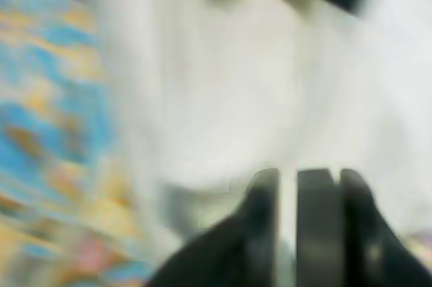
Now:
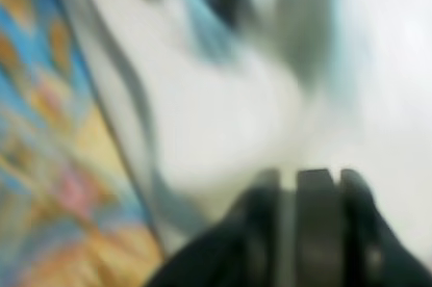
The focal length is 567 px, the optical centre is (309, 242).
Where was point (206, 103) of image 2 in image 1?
[200, 173]
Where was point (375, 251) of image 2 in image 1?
on the gripper
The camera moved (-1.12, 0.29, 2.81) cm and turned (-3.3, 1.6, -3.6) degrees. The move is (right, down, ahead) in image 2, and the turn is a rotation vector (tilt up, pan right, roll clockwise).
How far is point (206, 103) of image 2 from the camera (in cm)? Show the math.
Same point in image 1: (200, 173)
Lens distortion: small
Without the rotation = (200, 173) rotated by (3.3, -1.6, 3.6) degrees = (188, 132)
Parallax in y = 132 - 103 = 29 px
Pixels from centre = 132 - 242 = -110 px
Depth = (focal length * move down - pixels from centre * move ahead) / parallax = (567 * 0.29 - (-110) * 2.81) / 29 = (164.43 - (-309.1)) / 29 = 473.53 / 29 = 16.3 cm
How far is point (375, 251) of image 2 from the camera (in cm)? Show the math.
Same point in image 1: it moves with the camera, so can't triangulate
Depth ≈ 9.3 cm
